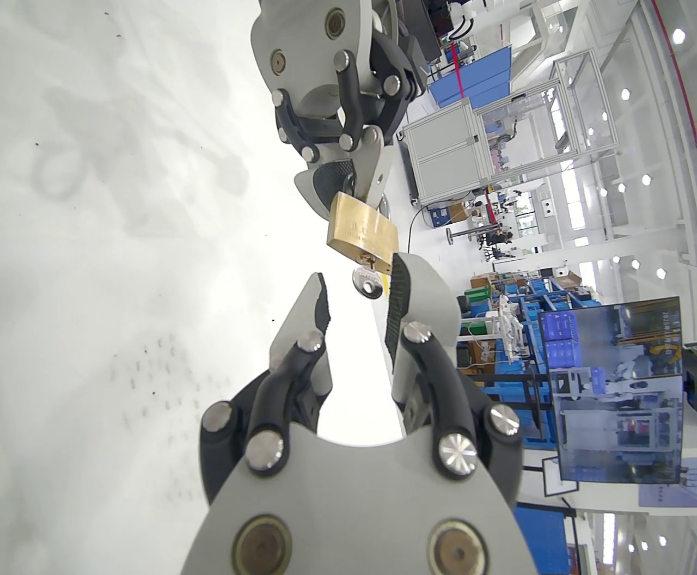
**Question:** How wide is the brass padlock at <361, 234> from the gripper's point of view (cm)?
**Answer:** 3 centimeters

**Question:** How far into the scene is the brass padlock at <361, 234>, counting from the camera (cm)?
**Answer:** 14 centimeters

